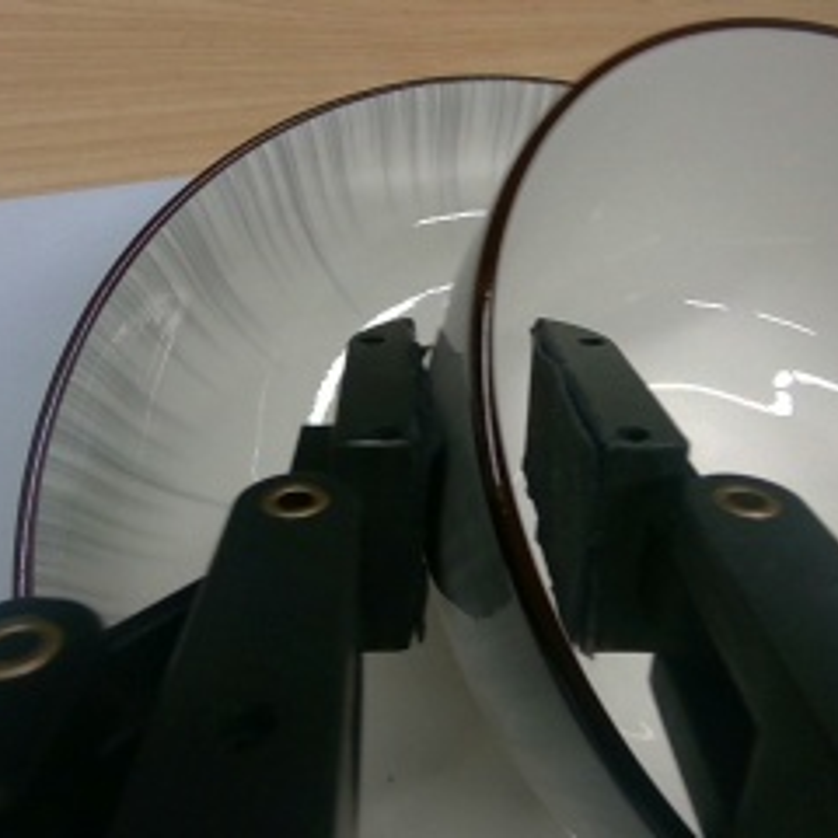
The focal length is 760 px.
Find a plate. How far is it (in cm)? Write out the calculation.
Location: (211, 350)
Opposite edges: (157, 212), (324, 371)
Apparent span = sqrt((324 - 157)^2 + (371 - 212)^2) = 231 px
Physical span ≈ 3.8 cm
Depth = focal length * physical span / apparent span = 760 * 3.8 / 231 = 12.5 cm
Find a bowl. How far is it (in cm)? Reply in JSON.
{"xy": [804, 350], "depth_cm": 15.8}
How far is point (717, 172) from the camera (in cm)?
13.4
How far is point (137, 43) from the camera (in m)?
0.197
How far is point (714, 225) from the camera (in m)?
0.143
